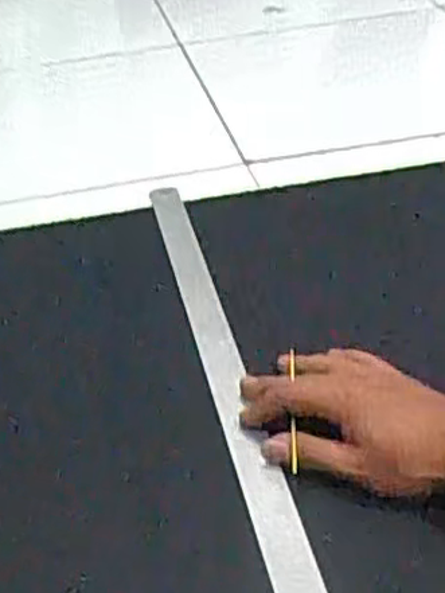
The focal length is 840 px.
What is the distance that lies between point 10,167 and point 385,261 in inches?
32.22

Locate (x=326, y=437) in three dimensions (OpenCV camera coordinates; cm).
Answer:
(6.6, 9.0, 54.5)

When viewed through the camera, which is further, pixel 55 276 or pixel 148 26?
pixel 148 26

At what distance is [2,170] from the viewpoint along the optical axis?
1.507 m

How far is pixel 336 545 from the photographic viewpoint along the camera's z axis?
50.8 centimetres

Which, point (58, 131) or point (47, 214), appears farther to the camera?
point (58, 131)

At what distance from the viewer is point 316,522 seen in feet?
1.697

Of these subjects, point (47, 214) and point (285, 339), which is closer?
point (47, 214)

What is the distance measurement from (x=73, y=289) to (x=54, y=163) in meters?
0.783

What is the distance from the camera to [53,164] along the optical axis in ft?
4.891

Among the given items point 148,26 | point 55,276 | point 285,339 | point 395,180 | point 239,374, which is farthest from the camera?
point 148,26

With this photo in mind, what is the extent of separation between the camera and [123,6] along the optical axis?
134.8 centimetres

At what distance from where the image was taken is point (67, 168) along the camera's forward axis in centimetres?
147.8

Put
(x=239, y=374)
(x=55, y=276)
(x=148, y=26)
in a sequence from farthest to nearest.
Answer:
(x=148, y=26)
(x=55, y=276)
(x=239, y=374)

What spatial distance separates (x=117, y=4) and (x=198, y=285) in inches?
32.04

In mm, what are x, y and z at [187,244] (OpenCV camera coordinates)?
(-32, -48, 773)

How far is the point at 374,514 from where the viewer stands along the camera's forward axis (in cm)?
51.6

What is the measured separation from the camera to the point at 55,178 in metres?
1.505

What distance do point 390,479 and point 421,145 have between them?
0.468 meters

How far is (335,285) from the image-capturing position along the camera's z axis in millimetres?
958

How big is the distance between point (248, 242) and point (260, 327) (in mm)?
125

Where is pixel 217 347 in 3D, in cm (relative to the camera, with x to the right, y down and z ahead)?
(-0.4, 4.0, 65.8)

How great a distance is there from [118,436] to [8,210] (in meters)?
0.334
